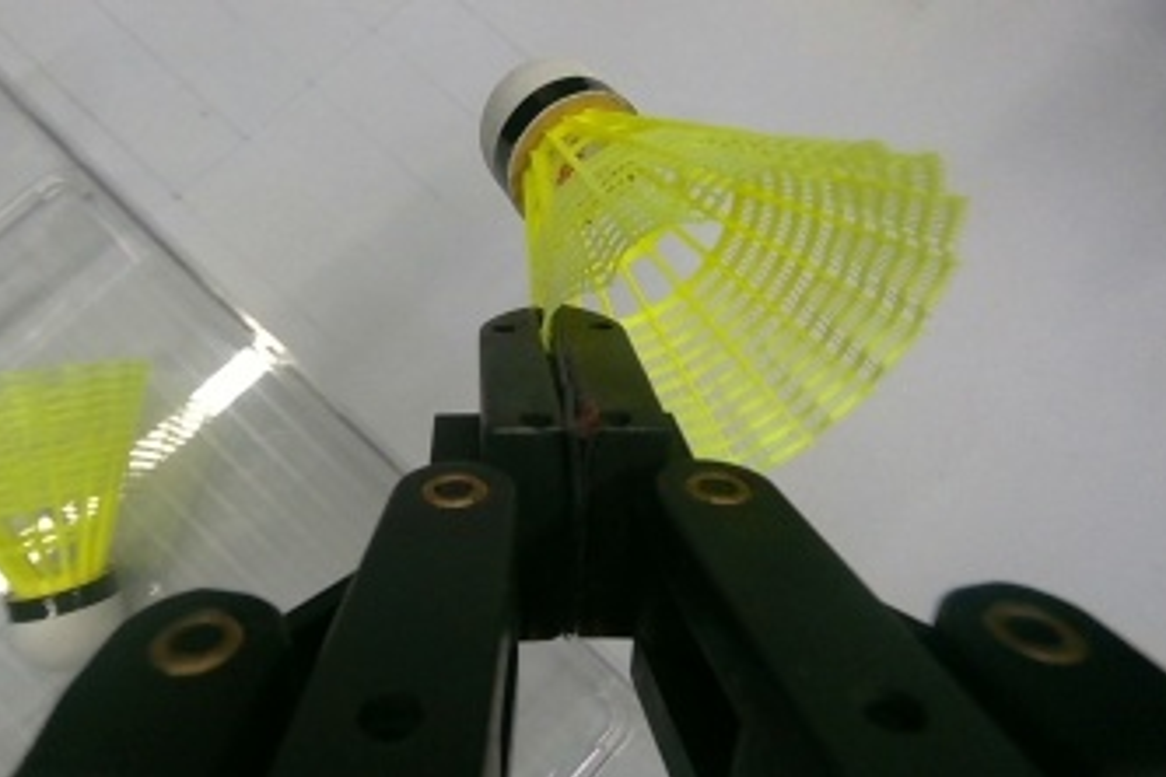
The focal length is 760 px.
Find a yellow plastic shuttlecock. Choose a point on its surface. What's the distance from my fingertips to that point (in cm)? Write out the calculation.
Where the fingertips would meet: at (538, 387), depth ≈ 10.8 cm
Yellow plastic shuttlecock: at (12, 442), depth ≈ 18.6 cm
Ahead = object depth - fingertip depth = 18.6 - 10.8 = 7.8 cm
Right of the fingertips ≈ -12.6 cm
Down from the fingertips ≈ 1.0 cm
Total distance = √(ahead² + right² + down²) = √(7.8² + (-12.6)² + 1.0²) = 14.9 cm
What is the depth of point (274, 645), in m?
0.061
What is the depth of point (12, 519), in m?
0.190
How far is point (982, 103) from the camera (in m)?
0.274
